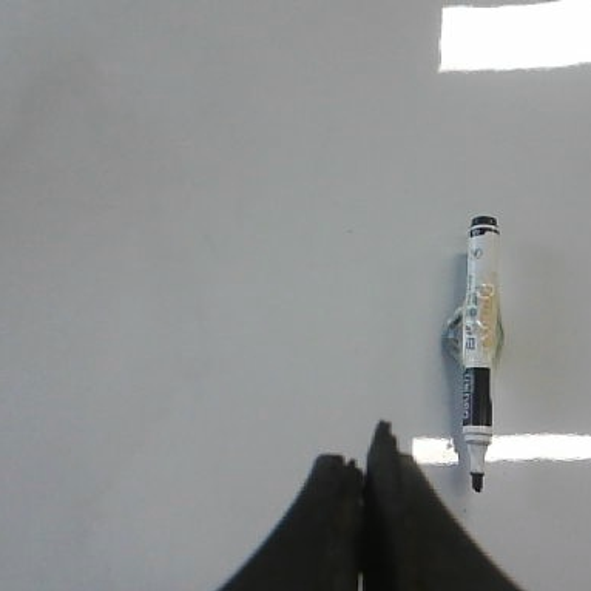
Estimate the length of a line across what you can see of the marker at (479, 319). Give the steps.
Physical size ≈ 13.7 cm
Edges: (477, 491), (481, 216)
Size in pixels = √((481 − 477)² + (491 − 216)²) = 275 px
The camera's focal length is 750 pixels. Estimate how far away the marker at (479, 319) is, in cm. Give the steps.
Depth = focal length × physical size ÷ size in pixels = 750 × 13.7 ÷ 275 = 37.4 cm
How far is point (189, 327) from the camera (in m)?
0.396
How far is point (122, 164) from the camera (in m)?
0.420
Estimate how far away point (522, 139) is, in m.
0.423
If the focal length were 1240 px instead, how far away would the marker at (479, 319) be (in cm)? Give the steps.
Depth = focal length × physical size ÷ size in pixels = 1240 × 13.7 ÷ 275 = 61.8 cm
